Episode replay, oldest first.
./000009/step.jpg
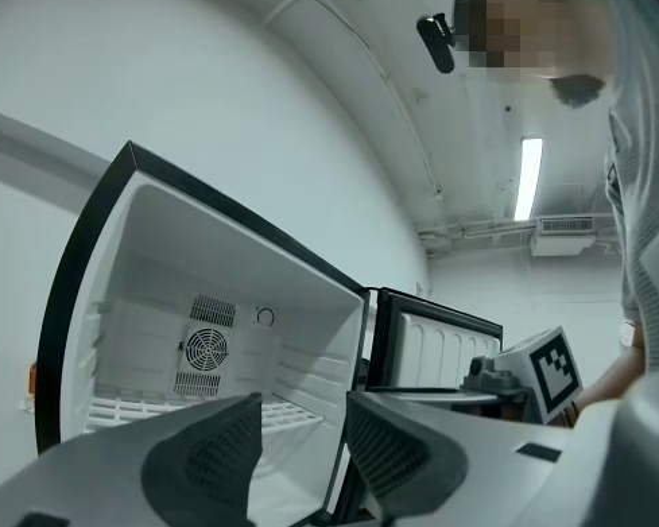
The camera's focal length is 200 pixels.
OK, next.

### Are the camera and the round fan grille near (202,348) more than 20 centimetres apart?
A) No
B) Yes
B) Yes

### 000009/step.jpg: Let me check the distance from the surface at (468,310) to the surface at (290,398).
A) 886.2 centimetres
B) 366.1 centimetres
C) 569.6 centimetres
B) 366.1 centimetres

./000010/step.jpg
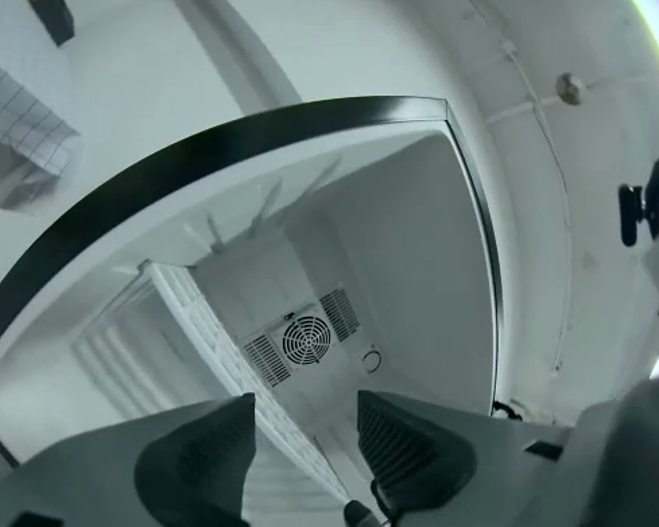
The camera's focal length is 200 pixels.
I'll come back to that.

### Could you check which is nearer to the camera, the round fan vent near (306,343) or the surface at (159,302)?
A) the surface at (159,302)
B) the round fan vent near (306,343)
A) the surface at (159,302)

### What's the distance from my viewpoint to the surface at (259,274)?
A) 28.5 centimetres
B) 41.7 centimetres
A) 28.5 centimetres

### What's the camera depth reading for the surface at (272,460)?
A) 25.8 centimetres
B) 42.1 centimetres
A) 25.8 centimetres

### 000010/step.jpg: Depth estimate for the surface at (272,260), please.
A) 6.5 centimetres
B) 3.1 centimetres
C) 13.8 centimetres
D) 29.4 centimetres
D) 29.4 centimetres

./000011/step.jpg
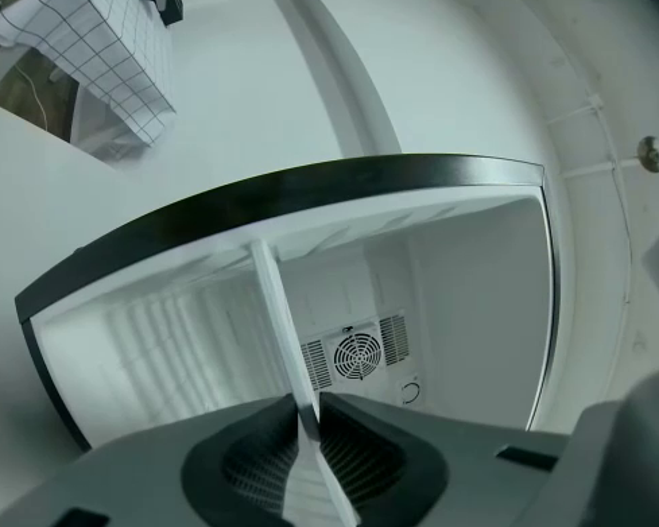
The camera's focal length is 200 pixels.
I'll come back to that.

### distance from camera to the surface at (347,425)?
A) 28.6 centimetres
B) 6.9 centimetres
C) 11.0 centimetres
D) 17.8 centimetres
B) 6.9 centimetres

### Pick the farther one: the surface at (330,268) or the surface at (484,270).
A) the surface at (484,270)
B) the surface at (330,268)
B) the surface at (330,268)

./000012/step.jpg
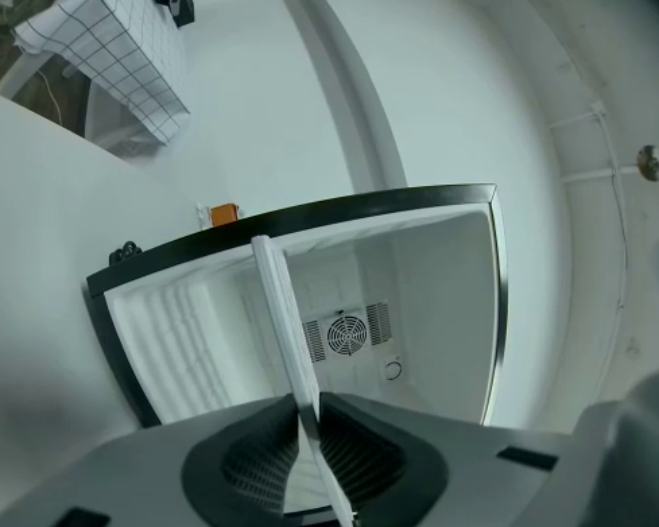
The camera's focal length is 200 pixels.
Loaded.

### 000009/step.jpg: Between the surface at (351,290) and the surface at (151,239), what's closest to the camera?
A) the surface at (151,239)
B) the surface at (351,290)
A) the surface at (151,239)

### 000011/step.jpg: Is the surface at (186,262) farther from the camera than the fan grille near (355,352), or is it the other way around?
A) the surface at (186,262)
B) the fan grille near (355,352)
B) the fan grille near (355,352)

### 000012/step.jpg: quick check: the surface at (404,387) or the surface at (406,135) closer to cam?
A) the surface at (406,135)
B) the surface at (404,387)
B) the surface at (404,387)

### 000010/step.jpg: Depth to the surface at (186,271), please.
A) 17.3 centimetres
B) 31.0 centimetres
A) 17.3 centimetres

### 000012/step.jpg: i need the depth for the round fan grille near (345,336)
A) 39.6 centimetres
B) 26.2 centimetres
A) 39.6 centimetres

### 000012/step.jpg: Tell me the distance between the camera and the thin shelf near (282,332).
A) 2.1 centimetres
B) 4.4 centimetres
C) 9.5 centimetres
C) 9.5 centimetres

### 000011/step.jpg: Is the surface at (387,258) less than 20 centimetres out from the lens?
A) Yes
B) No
B) No

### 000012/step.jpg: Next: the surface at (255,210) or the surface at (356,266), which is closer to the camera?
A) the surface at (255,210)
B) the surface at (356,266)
B) the surface at (356,266)

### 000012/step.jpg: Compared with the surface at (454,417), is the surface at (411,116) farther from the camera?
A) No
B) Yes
B) Yes

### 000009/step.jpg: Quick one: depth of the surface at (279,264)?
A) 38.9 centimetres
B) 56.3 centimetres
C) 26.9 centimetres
C) 26.9 centimetres

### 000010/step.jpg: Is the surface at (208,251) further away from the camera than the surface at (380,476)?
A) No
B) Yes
B) Yes

